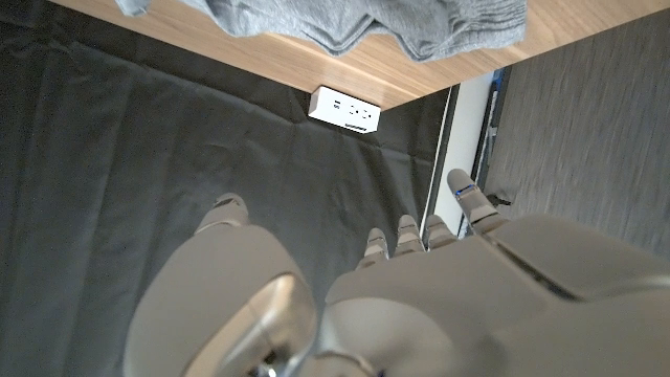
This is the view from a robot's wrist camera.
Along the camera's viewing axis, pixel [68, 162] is 385 mm out.
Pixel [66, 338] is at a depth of 404 mm.
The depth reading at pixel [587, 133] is 1159 mm.
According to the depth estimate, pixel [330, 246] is 556 mm from the camera.
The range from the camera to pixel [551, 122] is 1298 mm.
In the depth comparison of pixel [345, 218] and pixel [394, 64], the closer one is pixel [394, 64].
